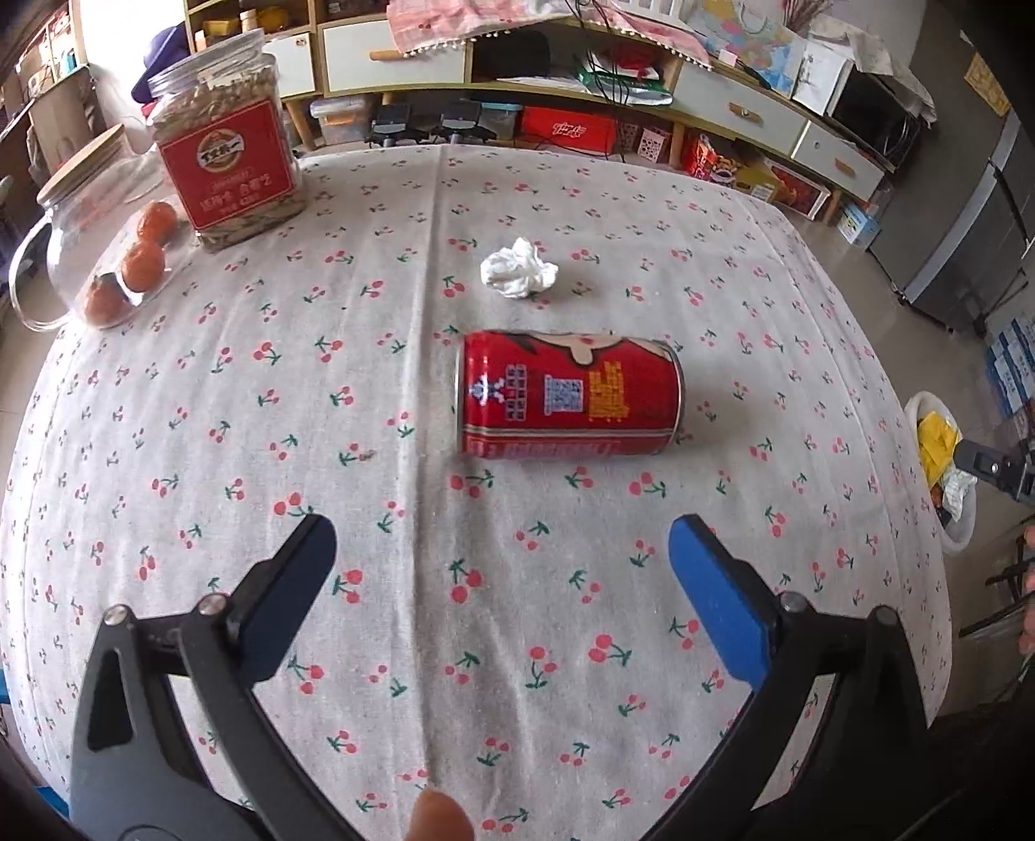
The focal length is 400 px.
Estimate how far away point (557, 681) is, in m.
0.127
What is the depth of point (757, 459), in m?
0.182
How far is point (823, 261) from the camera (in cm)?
90.4
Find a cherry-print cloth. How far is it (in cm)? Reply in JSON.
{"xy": [501, 640], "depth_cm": 13.4}
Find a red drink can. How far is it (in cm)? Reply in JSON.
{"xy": [533, 395], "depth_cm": 13.5}
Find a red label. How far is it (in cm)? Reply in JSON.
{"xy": [224, 167], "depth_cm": 17.5}
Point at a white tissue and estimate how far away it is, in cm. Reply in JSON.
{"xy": [515, 273], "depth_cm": 20.5}
